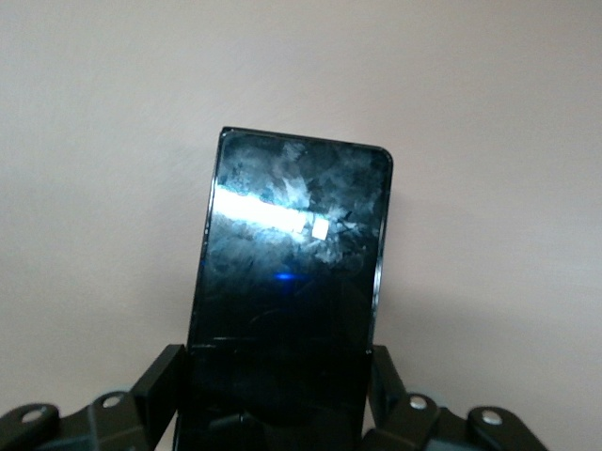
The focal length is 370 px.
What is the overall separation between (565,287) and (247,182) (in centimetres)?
18.1

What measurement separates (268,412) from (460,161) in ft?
0.513

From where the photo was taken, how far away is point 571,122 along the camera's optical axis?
0.650 feet

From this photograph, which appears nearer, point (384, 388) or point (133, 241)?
point (384, 388)

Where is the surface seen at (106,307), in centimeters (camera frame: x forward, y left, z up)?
(19.2, 10.5, -4.3)

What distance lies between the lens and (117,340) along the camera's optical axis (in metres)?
0.192

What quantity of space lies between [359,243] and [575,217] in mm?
141

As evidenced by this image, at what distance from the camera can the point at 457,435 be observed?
101mm

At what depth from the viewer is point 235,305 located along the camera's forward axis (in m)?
0.136

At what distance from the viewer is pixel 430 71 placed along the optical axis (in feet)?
0.648

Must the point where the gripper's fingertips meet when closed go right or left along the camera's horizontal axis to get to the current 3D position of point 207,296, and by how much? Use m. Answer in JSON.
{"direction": "left", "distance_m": 0.025}

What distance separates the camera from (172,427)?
17.9cm

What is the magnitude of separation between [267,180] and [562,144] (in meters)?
0.169

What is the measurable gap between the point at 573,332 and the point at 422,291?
0.282 ft

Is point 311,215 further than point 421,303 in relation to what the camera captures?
No

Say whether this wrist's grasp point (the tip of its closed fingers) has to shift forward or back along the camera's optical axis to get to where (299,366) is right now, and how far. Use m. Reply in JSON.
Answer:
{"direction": "back", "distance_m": 0.029}

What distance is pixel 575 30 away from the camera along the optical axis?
0.654 feet

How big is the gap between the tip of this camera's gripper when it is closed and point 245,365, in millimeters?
33

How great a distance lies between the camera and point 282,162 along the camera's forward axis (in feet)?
0.456

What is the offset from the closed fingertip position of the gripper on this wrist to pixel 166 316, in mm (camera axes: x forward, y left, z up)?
(29, 62, 12)

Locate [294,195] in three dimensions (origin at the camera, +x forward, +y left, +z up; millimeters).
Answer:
(138, 3, 12)

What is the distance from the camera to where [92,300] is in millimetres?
192

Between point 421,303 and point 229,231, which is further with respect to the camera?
point 421,303

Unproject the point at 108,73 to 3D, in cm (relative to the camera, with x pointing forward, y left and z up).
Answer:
(19.5, 10.5, 8.3)

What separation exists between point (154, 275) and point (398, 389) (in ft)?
0.446
